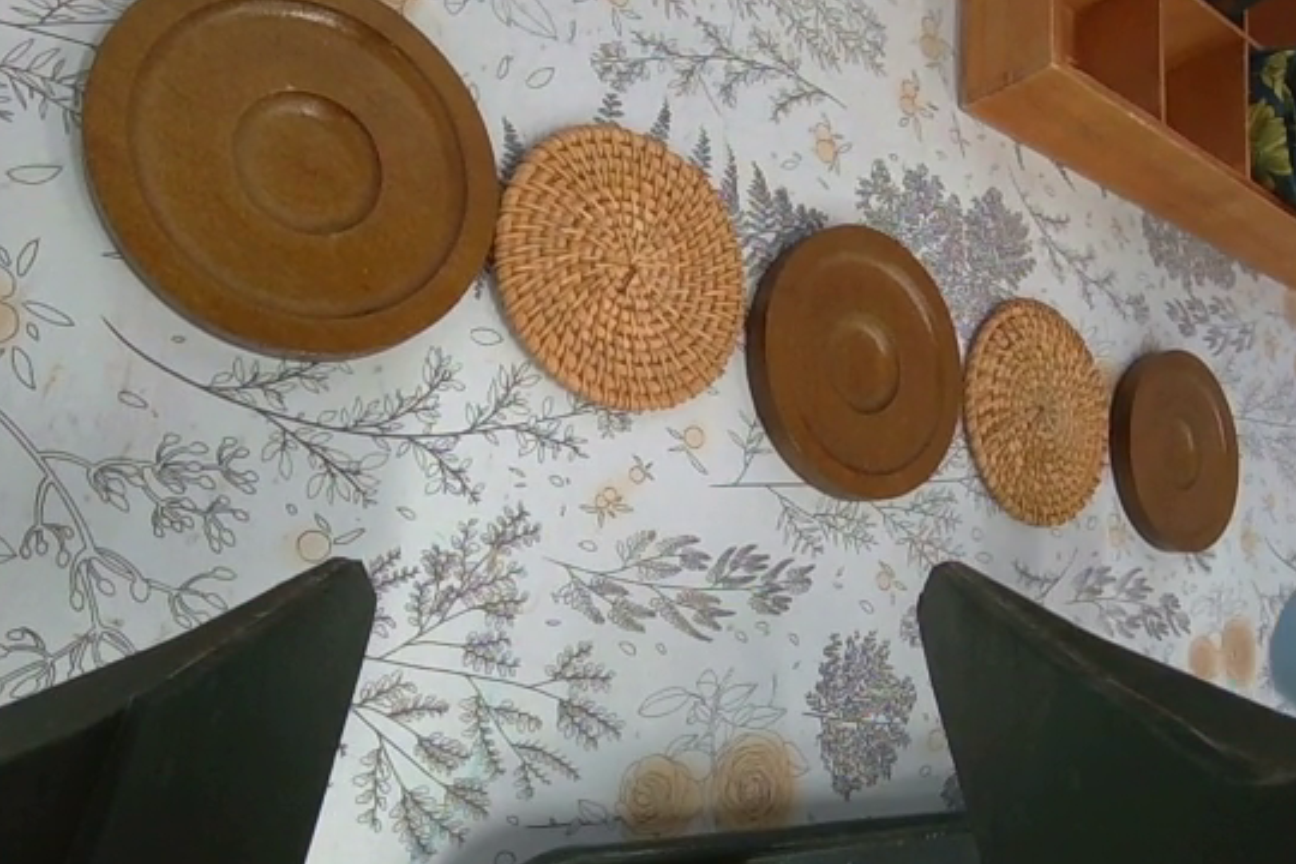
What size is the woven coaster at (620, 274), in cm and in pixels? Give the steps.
Physical span ≈ 9.5 cm
Edge pixels: (619, 128), (619, 406)
Apparent span = 406 - 128 = 278 px
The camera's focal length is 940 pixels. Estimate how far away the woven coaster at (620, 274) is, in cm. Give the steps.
Depth = focal length · physical span / apparent span = 940 · 9.5 / 278 = 32.1 cm
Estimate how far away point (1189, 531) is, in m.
0.494
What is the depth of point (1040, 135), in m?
0.449
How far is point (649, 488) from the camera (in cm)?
31.9
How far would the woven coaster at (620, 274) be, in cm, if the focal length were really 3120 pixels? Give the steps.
Depth = focal length · physical span / apparent span = 3120 · 9.5 / 278 = 106.6 cm
